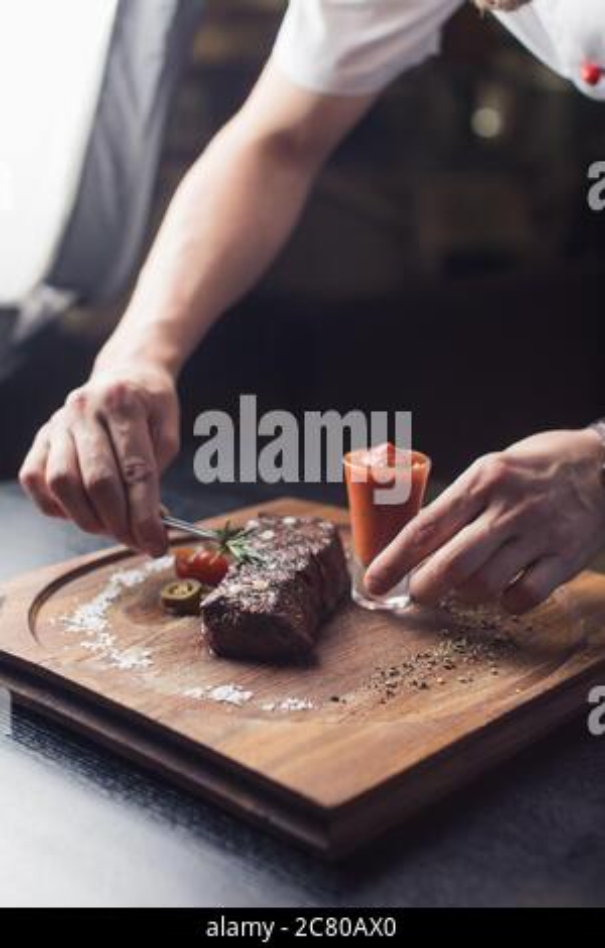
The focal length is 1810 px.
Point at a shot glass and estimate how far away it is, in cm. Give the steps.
Pixel: (382, 511)
Opposite edges: (372, 608), (390, 444)
Apparent size = √((390 - 372)² + (608 - 444)²) = 165 px
Physical size ≈ 10.2 cm
Depth = focal length · physical size / apparent size = 1810 · 10.2 / 165 = 111.9 cm
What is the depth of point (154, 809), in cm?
91.3
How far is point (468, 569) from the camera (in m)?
1.029
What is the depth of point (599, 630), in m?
1.076
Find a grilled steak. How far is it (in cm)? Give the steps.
Pixel: (279, 591)
Opposite edges: (224, 656), (333, 525)
Apparent size = √((333 - 224)² + (656 - 525)²) = 170 px
Physical size ≈ 10.1 cm
Depth = focal length · physical size / apparent size = 1810 · 10.1 / 170 = 107.5 cm
